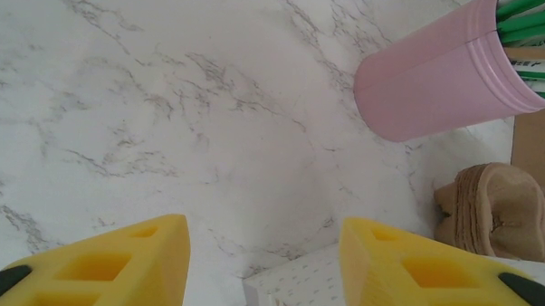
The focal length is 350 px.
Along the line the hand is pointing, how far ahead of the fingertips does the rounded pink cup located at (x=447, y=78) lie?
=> 20.1 centimeters.
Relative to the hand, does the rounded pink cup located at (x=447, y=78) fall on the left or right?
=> Right.
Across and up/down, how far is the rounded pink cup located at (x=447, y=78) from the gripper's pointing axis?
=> 14.6 centimeters right and 3.3 centimeters down.
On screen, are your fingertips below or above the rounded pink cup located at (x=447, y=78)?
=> Below.
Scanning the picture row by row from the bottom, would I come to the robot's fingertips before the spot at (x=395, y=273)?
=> No.
